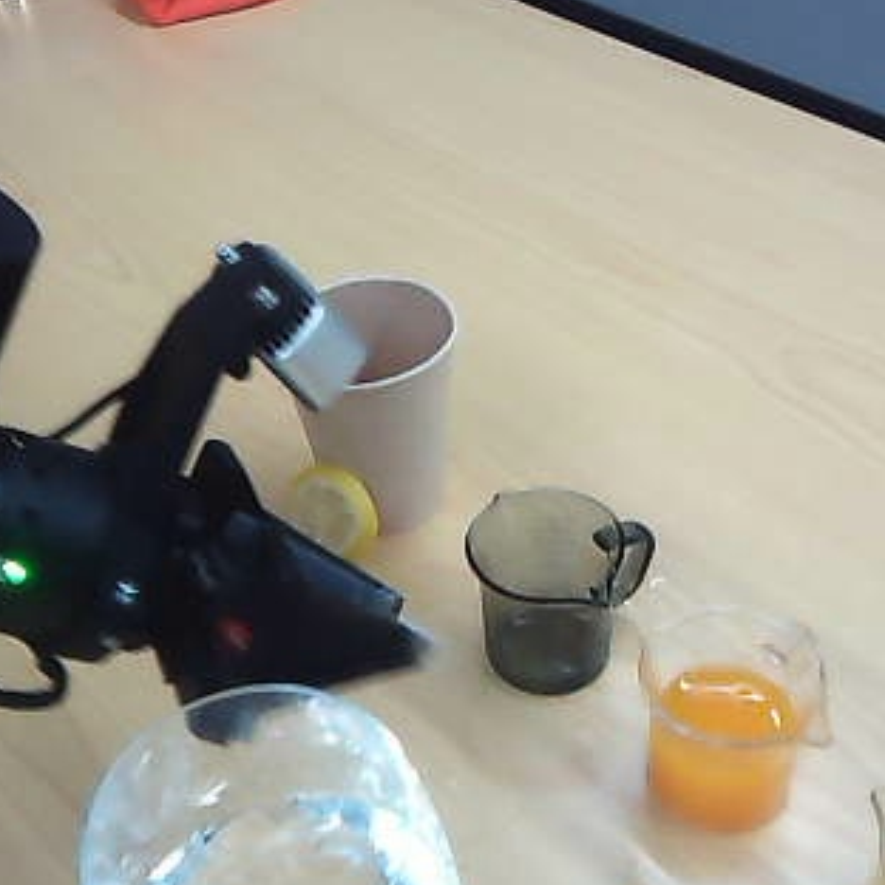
- In the photo, is the beige paper cup at pixel column 378, row 432 right or left of the measuring cup at pixel column 554, row 560?
- Left.
- Based on the photo, is the measuring cup at pixel column 554, row 560 too wide to grip with fingers that open to 5 inches? Reply YES or NO.
- NO.
